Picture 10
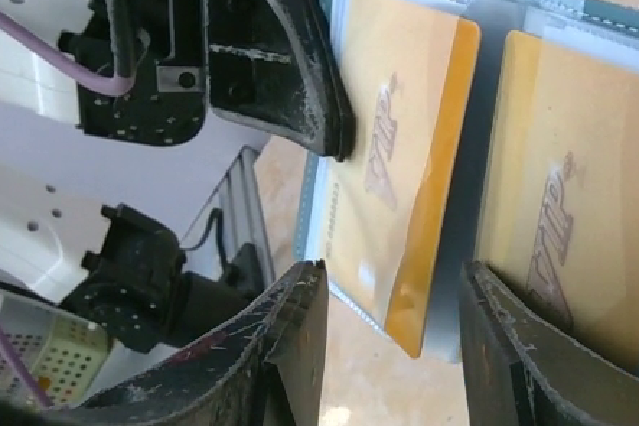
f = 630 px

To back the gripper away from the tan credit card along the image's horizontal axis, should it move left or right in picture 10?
left
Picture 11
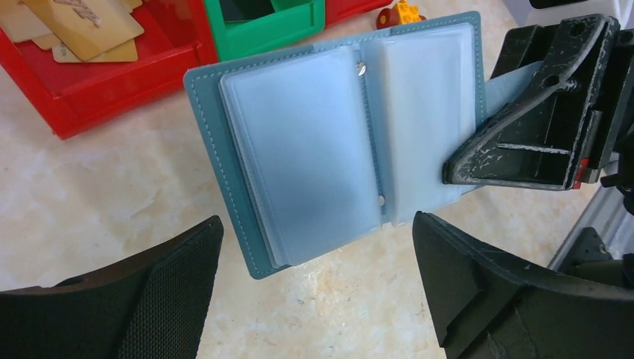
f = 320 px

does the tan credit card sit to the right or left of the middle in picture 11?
left
